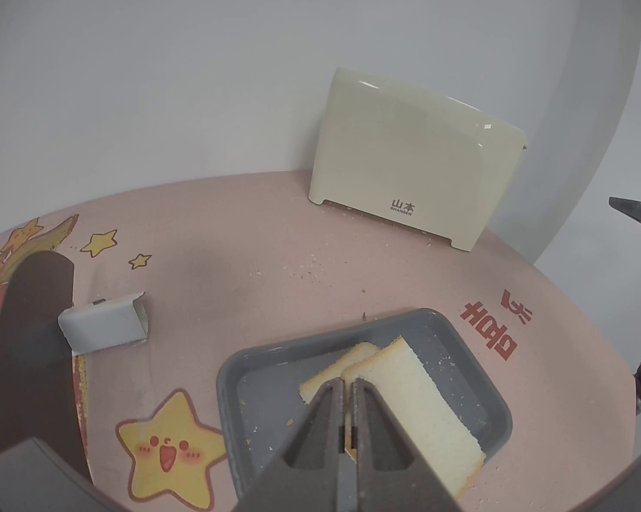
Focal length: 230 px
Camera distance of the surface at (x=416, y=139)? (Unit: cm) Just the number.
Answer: 20.3
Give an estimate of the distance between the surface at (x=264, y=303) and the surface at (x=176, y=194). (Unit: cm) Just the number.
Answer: 20.5
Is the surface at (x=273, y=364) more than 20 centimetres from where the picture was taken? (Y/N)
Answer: N
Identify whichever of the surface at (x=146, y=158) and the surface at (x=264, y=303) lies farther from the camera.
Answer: surface at (x=146, y=158)
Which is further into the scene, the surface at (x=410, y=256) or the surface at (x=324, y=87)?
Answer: surface at (x=324, y=87)
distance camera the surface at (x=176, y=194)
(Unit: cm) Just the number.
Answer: 25.8
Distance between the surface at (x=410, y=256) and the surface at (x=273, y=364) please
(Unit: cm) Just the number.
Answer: 17.5
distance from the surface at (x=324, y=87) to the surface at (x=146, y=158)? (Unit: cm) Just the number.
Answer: 26.1
